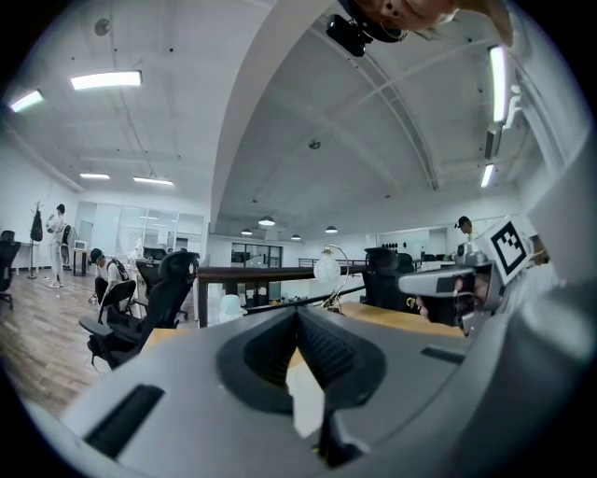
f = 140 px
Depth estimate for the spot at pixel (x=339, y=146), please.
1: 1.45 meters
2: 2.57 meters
2

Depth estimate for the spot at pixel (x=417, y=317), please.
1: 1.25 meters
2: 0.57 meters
2

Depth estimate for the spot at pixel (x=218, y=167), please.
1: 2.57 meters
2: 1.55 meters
2

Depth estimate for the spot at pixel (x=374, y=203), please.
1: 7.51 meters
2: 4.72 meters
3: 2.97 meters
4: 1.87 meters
2

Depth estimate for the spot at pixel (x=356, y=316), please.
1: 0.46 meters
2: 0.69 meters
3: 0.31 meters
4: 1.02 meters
2

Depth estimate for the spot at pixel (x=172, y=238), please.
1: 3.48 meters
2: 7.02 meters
1

